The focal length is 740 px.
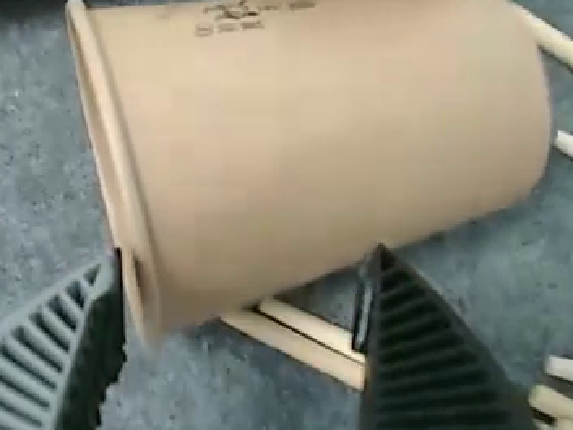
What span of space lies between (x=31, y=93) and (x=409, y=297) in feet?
0.42

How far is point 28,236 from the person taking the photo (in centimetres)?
19.3

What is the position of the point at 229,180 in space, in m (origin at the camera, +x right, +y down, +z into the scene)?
(-0.011, -0.006, 0.139)

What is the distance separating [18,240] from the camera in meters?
0.19

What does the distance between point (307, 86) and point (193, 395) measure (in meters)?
0.08

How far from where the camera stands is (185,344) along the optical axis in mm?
182

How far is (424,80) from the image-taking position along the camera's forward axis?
15.2 centimetres

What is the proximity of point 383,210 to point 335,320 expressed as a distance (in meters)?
0.04

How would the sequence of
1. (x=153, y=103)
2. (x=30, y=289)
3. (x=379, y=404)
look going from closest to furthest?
(x=379, y=404), (x=153, y=103), (x=30, y=289)

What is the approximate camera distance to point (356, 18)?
15.5cm

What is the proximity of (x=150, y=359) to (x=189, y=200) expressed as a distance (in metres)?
0.06

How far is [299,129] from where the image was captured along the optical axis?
0.468 ft

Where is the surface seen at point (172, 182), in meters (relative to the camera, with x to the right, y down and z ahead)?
(-0.021, -0.006, 0.136)

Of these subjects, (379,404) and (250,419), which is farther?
(250,419)

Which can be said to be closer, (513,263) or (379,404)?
(379,404)

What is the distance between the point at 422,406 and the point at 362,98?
68mm

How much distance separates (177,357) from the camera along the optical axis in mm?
182

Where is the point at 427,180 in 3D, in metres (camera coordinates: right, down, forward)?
(0.028, -0.007, 0.156)

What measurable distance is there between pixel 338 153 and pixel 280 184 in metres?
0.01

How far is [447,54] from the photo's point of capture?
6.08 inches

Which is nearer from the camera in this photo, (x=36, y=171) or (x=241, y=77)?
(x=241, y=77)

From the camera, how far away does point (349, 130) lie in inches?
5.75

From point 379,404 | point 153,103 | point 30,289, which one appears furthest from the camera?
point 30,289
